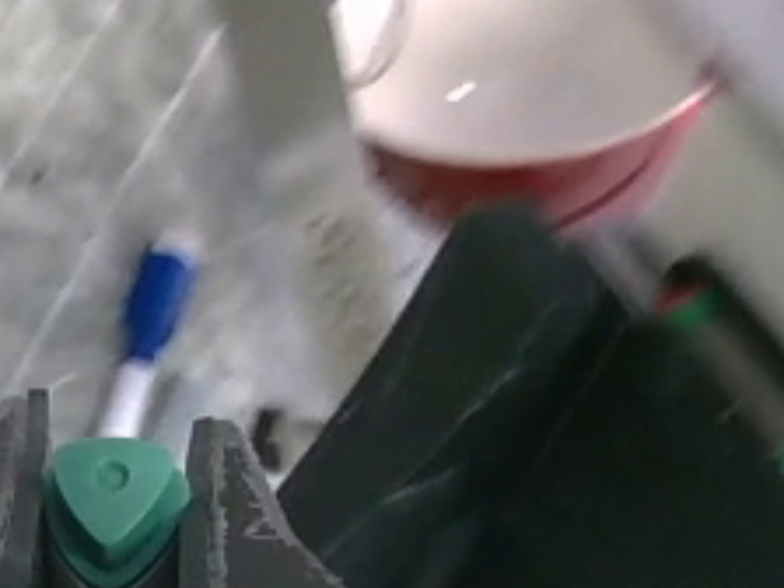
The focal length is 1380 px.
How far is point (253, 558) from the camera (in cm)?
10.0
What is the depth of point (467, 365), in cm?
18.0
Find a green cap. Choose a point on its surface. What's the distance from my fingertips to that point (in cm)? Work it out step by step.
Where the fingertips would meet: at (136, 441), depth ≈ 14.9 cm
Green cap: at (113, 498), depth ≈ 11.3 cm
Ahead = object depth − fingertip depth = 11.3 − 14.9 = -3.6 cm
Right of the fingertips ≈ 0.0 cm
Down from the fingertips ≈ 0.0 cm
Straight-line distance = √(ahead² + right² + down²) = √((-3.6)² + 0.0² + 0.0²) = 3.6 cm
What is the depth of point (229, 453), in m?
0.13
